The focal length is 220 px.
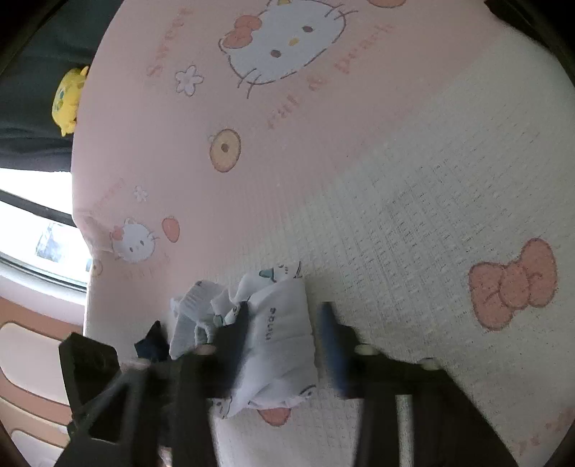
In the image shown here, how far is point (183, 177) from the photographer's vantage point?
1.173ft

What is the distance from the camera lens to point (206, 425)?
0.044 meters

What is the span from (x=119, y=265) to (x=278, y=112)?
24.79 inches

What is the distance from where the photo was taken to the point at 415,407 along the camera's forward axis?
52 mm

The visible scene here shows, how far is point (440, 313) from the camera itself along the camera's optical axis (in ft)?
0.263

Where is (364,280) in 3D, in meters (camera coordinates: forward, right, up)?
(0.120, 0.044, -0.019)

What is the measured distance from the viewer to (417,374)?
61 mm

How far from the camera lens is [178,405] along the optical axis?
4.8 cm

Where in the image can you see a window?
[36, 215]

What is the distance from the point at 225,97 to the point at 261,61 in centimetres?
7.7

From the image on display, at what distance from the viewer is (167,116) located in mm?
304

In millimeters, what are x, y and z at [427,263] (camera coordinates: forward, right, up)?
(93, 69, -8)

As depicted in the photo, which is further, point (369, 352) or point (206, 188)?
point (206, 188)

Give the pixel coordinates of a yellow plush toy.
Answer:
(68, 100)

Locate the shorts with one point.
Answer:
(280, 359)

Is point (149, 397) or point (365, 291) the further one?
point (365, 291)

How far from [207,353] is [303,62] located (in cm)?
31.2

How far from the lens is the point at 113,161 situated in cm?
35.8

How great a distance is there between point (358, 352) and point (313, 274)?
8.0 cm

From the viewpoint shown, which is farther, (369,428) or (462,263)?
(462,263)
